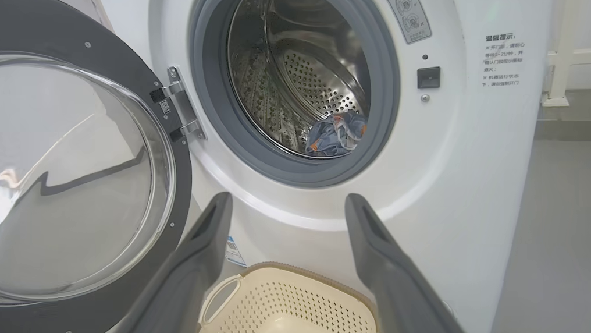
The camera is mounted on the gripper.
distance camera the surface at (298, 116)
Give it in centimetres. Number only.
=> 83.1
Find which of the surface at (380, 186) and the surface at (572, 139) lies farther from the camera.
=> surface at (572, 139)
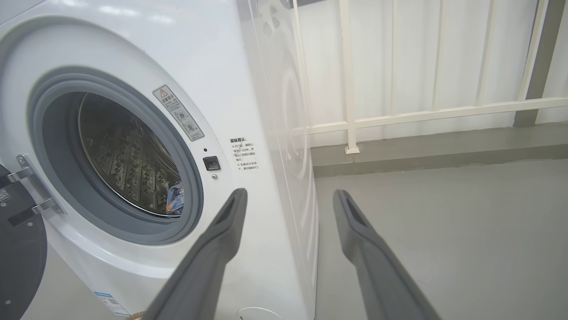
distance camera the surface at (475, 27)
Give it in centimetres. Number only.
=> 89.4
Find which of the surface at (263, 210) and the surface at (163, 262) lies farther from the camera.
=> surface at (163, 262)
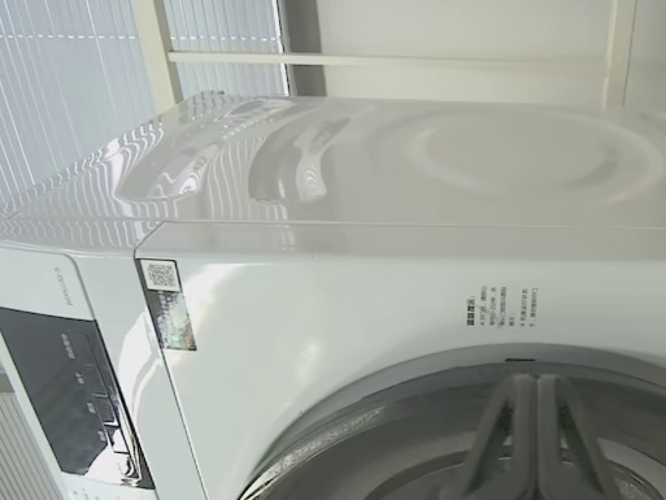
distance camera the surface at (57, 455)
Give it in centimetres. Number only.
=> 55.7
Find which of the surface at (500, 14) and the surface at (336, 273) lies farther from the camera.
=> surface at (500, 14)
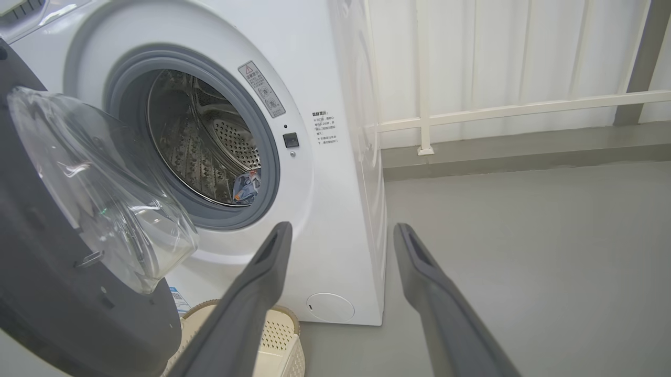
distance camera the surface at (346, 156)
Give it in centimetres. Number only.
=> 38.3
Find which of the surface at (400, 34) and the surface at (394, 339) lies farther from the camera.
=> surface at (400, 34)
